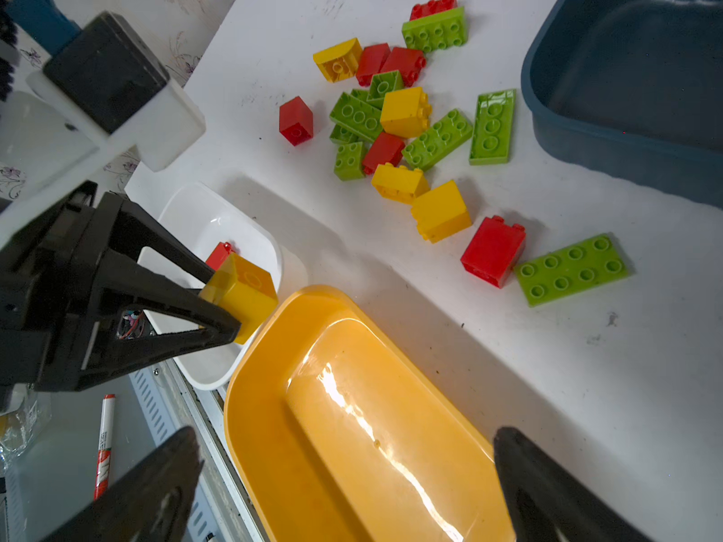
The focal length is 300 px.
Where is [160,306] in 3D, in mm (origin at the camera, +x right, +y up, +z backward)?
(-99, -16, -144)

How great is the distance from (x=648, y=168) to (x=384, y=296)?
20.3cm

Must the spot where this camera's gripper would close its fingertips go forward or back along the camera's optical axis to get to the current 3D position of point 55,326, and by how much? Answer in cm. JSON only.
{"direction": "forward", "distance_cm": 2.3}

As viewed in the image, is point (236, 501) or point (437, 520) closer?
point (437, 520)

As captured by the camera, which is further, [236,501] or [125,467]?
[125,467]

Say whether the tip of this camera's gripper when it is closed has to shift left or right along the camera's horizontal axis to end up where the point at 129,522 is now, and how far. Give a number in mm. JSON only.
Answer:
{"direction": "left", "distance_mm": 44}

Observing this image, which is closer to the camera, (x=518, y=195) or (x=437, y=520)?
(x=437, y=520)

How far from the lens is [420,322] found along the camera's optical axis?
279 mm

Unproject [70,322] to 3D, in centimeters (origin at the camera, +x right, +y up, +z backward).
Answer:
(-12.2, -2.0, -12.0)

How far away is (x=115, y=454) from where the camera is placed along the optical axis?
41.9 centimetres

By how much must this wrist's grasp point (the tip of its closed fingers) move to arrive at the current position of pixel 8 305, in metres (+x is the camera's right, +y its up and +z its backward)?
(-0.119, 0.038, -0.007)

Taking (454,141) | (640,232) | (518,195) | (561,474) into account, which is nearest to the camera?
(561,474)

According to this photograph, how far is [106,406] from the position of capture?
0.434m

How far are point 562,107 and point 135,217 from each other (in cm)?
32.8

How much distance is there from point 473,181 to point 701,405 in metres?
0.206

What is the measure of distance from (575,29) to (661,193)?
0.135 metres

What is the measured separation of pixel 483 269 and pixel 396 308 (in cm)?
8.8

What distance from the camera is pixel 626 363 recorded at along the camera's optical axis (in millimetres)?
214

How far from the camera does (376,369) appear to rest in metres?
0.283

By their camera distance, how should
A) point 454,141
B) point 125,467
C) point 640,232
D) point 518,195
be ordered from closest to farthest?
point 640,232, point 518,195, point 454,141, point 125,467

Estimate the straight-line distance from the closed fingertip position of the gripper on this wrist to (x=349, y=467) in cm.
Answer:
21.3

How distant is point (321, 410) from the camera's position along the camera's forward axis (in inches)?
11.69

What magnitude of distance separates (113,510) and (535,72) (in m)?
0.305

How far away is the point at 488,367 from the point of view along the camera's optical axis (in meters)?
0.248

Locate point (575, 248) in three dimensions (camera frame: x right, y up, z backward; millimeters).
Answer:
(154, 15, -230)

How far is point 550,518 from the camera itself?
0.072 m

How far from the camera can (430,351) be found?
0.269m
